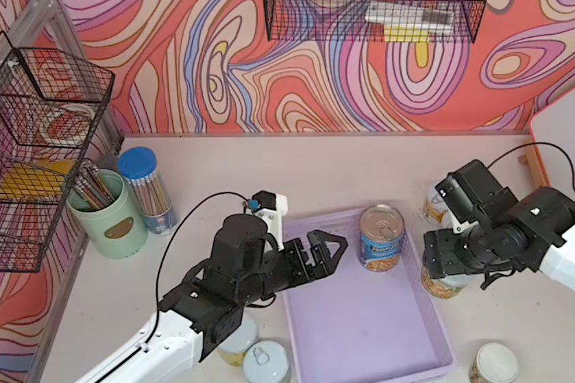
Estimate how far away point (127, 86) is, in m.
1.153
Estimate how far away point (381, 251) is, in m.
0.926
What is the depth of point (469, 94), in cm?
118.3
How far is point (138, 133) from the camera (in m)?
1.256
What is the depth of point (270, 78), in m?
1.143
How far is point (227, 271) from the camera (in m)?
0.614
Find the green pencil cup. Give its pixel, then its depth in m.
(101, 203), 0.938 m
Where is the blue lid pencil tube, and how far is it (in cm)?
(139, 166), 90.6 cm
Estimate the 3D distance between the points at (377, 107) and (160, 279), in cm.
73.1
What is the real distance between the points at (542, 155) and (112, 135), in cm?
101.5
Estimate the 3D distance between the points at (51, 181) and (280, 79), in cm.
55.5
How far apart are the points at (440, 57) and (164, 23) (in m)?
0.591
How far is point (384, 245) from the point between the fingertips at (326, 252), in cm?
15.1
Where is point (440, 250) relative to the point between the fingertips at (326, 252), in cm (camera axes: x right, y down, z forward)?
15.9, -1.8, -10.8
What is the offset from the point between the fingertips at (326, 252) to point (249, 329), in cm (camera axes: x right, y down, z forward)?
-13.3, 14.1, 5.6
